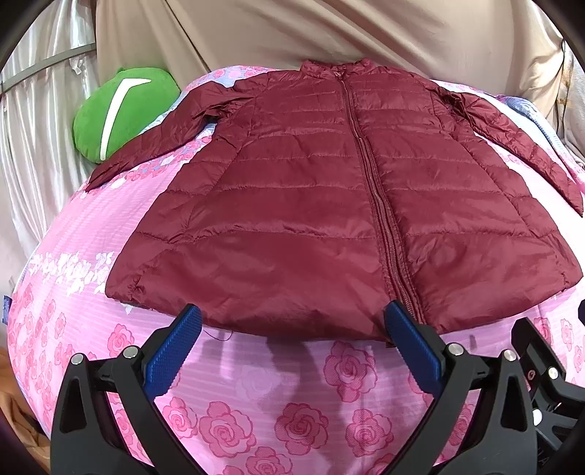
> Find the distance between the spot at pixel column 105, row 196 and the camera.
A: 181 millimetres
B: 332 millimetres
C: 610 millimetres
B
> distance from camera to the spot at pixel column 301, row 411?
A: 51 millimetres
B: 25 millimetres
C: 219 millimetres
D: 106 millimetres
D
> Give the range difference of the spot at pixel column 316, row 220 relative to the spot at pixel column 389, row 401.
A: 75 millimetres
B: 35 millimetres
C: 16 millimetres
D: 163 millimetres
A
